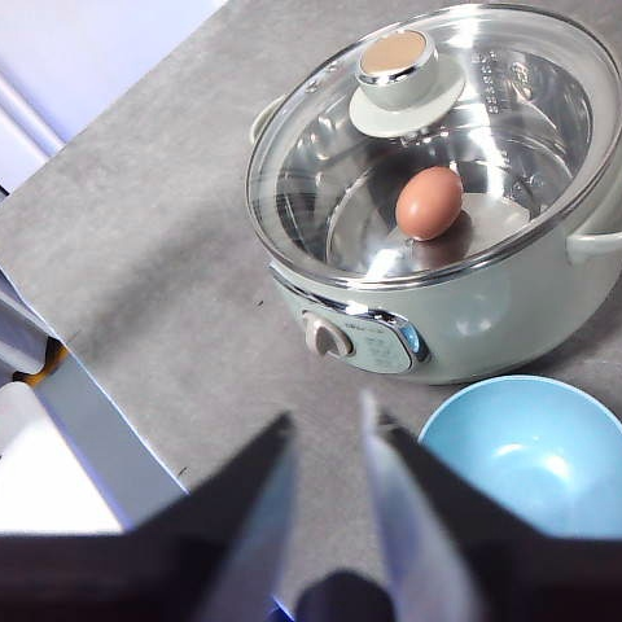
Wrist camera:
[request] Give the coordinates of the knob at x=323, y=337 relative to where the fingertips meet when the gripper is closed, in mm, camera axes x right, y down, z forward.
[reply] (-8, -8, 235)
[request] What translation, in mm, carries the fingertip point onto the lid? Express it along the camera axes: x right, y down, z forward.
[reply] (121, -178, 285)
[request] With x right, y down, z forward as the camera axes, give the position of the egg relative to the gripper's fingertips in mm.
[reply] (63, -94, 270)
